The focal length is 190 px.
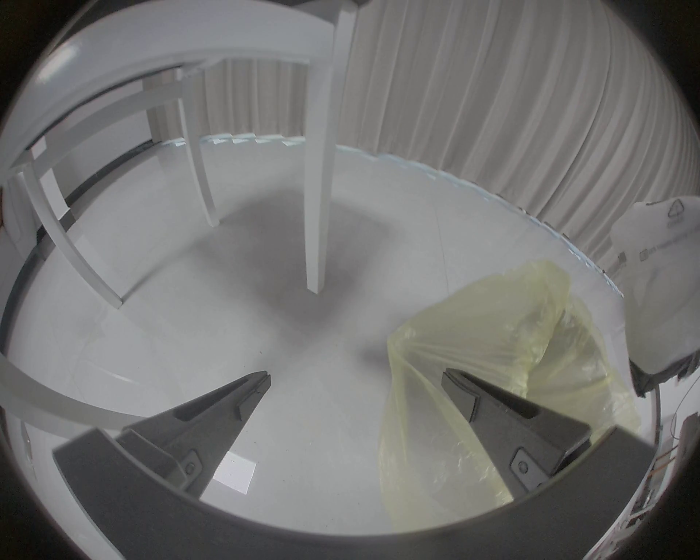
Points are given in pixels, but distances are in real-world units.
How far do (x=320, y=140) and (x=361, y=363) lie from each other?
0.322m

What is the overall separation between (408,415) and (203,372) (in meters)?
0.348

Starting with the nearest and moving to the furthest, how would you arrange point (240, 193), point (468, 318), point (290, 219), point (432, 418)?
point (432, 418) → point (468, 318) → point (290, 219) → point (240, 193)

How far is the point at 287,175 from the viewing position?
69.8 centimetres

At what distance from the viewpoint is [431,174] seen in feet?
3.303

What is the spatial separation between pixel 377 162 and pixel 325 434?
1185mm

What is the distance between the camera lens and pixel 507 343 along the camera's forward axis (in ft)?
1.155

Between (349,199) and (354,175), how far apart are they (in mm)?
247

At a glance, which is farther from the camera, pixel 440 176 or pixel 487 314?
pixel 440 176

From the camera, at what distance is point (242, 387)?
0.072 m

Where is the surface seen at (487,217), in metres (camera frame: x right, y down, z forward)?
(0.690, -0.322, 0.792)

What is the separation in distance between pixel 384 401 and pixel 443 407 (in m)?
0.101

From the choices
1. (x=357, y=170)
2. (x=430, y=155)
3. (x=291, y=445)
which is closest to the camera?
(x=291, y=445)

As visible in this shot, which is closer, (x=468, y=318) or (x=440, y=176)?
(x=468, y=318)

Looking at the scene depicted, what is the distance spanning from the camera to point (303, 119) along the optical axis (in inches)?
37.70

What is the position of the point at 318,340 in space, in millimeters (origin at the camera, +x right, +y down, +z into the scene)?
(-56, 104, 321)

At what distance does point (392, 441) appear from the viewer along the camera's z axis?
0.235 m

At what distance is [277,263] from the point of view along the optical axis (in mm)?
408

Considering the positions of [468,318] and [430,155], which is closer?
[468,318]

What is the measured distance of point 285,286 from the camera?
0.376m

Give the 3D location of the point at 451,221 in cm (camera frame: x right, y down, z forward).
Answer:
(39.3, -23.3, 66.5)

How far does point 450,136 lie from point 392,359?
3.766ft

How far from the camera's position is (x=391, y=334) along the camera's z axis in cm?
34.9
